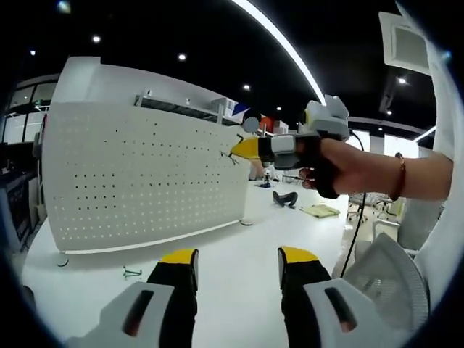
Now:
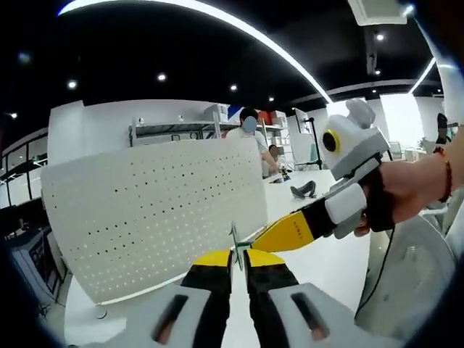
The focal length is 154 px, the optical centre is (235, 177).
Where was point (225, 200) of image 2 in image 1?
[209, 182]
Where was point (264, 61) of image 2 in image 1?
[283, 70]
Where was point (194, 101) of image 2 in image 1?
[205, 89]
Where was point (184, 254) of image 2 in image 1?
[158, 222]
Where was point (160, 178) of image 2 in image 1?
[158, 143]
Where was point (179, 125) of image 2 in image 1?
[184, 108]
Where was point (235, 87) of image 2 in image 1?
[248, 87]
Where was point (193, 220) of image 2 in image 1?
[176, 191]
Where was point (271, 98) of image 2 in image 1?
[279, 108]
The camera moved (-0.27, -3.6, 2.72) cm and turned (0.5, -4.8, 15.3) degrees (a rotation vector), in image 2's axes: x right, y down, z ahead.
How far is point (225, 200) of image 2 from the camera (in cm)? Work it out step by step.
In image 1: (209, 182)
Lens distortion: small
Corrected for the turn = (209, 182) rotated by (-0.5, 4.8, -15.3) degrees = (224, 188)
Disparity in y = 188 − 200 = -12 px
Pixels from centre = 188 − 177 = 11 px
Depth = (focal length × move down − pixels from centre × move ahead) / disparity = (154 × (-3.6) − 11 × 2.72) / (-12) = (-554.4 − 29.92) / (-12) = -584.32 / (-12) = 48.7 cm
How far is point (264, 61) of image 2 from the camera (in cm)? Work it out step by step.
In image 1: (283, 70)
Lens distortion: too large to triangulate
Depth ≈ 244.1 cm
